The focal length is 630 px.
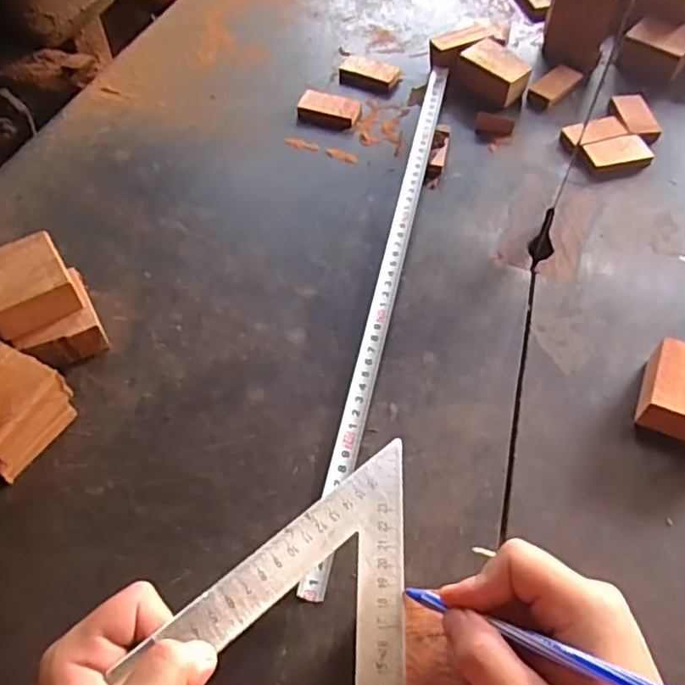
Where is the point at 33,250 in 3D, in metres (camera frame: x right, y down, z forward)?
(-0.209, -0.062, 0.427)

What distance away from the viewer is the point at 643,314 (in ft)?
1.540

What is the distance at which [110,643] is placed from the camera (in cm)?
28.0

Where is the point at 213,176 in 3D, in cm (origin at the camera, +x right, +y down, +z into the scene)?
(-11.1, -14.3, 54.7)

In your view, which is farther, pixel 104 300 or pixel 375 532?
pixel 104 300

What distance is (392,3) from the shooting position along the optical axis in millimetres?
712

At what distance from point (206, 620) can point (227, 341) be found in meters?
0.205

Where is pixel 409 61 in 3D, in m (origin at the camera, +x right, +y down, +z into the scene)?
(0.069, -0.288, 0.653)

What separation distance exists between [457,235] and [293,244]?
0.132 meters

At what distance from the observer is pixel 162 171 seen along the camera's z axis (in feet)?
1.805

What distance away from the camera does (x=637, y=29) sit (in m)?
0.634

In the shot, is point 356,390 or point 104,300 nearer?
point 356,390

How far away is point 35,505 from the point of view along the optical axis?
0.385 meters

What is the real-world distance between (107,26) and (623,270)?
2.821 feet

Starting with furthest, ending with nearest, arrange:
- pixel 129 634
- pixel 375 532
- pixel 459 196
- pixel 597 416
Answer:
1. pixel 459 196
2. pixel 597 416
3. pixel 375 532
4. pixel 129 634

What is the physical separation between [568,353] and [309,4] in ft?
1.624

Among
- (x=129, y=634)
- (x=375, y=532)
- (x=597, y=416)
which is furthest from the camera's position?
(x=597, y=416)

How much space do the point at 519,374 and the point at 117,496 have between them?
275 millimetres

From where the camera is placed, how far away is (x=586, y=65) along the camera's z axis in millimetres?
644

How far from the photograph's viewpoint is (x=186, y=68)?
0.636 m

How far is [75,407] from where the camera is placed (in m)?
0.417

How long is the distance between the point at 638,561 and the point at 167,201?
0.432 m

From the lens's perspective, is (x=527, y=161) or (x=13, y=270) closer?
(x=13, y=270)
